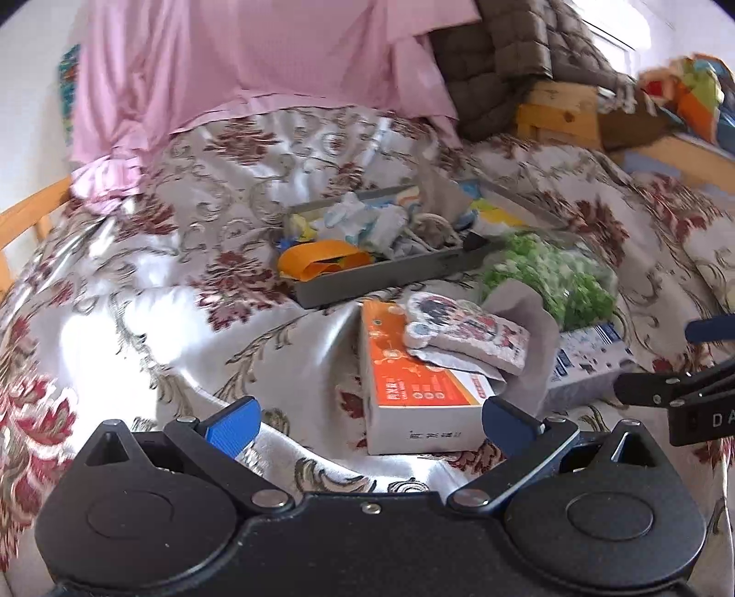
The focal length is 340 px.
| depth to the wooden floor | Not in frame |
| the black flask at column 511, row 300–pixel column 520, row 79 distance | No black flask in view |
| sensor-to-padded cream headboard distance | Not in frame |
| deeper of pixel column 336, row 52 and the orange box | Pixel column 336, row 52 |
